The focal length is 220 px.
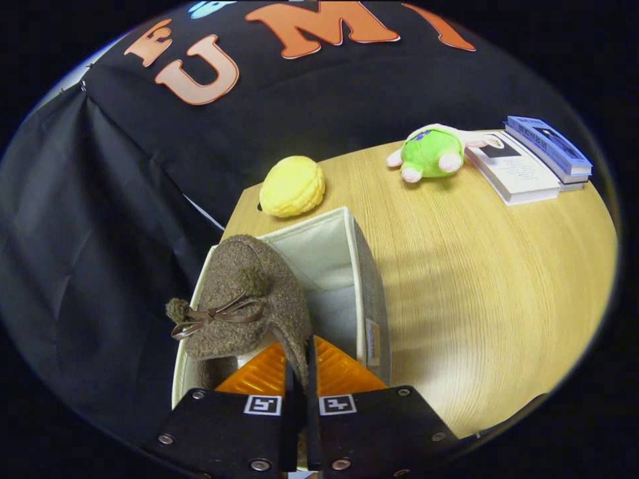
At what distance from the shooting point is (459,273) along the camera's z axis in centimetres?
27.3

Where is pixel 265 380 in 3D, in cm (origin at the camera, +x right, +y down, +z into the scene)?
(-2.4, 7.7, 8.1)

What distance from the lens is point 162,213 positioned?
69.8cm

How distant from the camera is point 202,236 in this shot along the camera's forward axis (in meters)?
0.854

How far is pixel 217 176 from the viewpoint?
78.8 cm

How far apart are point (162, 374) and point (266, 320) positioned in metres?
0.860

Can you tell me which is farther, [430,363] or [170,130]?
[170,130]

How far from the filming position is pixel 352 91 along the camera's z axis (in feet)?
1.593

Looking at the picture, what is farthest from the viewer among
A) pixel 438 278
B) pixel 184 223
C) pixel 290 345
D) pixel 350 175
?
pixel 184 223

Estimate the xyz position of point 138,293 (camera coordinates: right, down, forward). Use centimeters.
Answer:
(-65.8, 22.2, 56.8)

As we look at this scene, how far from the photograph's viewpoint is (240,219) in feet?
2.051

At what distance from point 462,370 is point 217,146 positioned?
3.100 feet

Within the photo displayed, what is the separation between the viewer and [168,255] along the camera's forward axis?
28.79 inches

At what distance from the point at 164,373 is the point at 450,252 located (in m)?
0.999

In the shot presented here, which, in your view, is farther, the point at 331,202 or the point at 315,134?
the point at 315,134

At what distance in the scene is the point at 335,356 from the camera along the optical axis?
4.23 inches

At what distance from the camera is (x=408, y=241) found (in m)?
0.348

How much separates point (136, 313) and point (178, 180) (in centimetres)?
65.4

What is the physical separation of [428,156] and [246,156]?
2.040ft

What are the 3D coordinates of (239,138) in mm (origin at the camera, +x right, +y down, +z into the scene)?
(-270, -411, 648)

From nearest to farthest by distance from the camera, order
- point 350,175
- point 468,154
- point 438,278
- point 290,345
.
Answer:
1. point 290,345
2. point 438,278
3. point 468,154
4. point 350,175

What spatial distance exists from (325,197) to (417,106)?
17.67 inches

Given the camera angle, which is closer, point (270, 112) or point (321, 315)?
point (321, 315)
